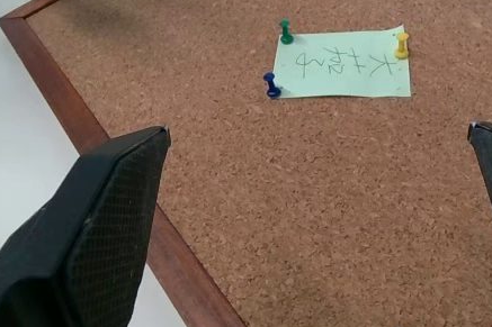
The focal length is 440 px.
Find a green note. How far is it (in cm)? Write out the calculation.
Location: (343, 64)
Endpoints: (272, 71), (407, 61)
Size in the image = sqrt((407 - 272)^2 + (71 - 61)^2) = 135 px
Real size: about 7.5 cm
Depth = focal length * real size / size in the image = 440 * 7.5 / 135 = 24.4 cm
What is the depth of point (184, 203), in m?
0.207
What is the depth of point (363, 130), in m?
0.217
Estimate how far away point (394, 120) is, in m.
0.217
